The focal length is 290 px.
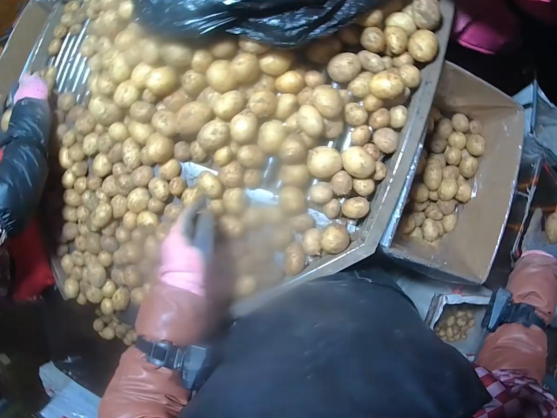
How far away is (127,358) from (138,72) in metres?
0.494

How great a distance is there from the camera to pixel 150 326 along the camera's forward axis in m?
0.351

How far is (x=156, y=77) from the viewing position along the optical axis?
0.441 meters

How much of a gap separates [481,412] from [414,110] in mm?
483

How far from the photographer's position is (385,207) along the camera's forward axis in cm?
49.0

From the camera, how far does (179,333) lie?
1.157 ft

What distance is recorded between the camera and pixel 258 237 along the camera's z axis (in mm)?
539

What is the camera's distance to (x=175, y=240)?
39.5cm

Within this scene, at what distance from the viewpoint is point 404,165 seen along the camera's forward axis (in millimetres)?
478

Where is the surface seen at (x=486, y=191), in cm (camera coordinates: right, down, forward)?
(52.0, -4.4, 58.7)

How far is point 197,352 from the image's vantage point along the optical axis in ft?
1.136

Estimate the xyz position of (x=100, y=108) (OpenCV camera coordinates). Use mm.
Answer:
(-357, -203, 478)

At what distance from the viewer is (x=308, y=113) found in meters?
0.458

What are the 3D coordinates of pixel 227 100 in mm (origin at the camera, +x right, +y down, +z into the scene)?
(-85, -185, 462)

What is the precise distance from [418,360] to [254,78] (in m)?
0.466
